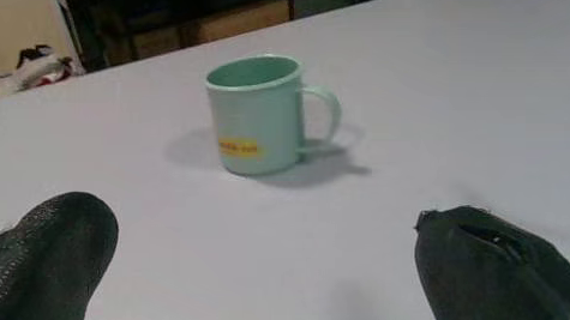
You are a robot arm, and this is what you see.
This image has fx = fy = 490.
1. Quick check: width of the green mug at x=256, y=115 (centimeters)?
About 9.3 centimetres
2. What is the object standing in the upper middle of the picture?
A light green mug
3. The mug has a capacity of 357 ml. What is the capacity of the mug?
The capacity of the mug is 357 ml.
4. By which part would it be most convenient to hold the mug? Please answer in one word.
Handle
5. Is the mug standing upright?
Yes, the mug is standing upright.
